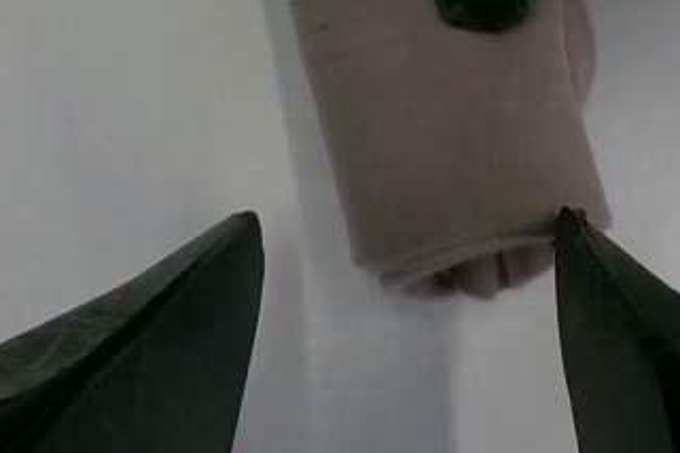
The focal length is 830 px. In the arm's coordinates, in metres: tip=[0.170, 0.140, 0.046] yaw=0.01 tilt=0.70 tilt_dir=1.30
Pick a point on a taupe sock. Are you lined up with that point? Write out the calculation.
Taupe sock: at (452, 125)
Spot straight below the gripper: (404, 234)
Gap right in the picture: about 0.009 m
Gap up in the picture: about 0.019 m
Picture right, in the arm's axes = (cos(yaw), sin(yaw)) = (cos(0.01), sin(0.01)) = (1.000, 0.010)
Picture up, in the arm's axes = (-sin(yaw), cos(yaw)) = (-0.010, 1.000)
Move = gap right * picture right + gap up * picture up = 0.009 * (1.000, 0.010) + 0.019 * (-0.010, 1.000) = (0.009, 0.019) m
Goal = tip + move = (0.170, 0.140) + (0.009, 0.019) = (0.179, 0.159) m
Distance to move = sqrt(0.009^2 + 0.019^2) = 0.021 m
Lined up (within 0.02 m)? 0.021 >= 0.02, so no
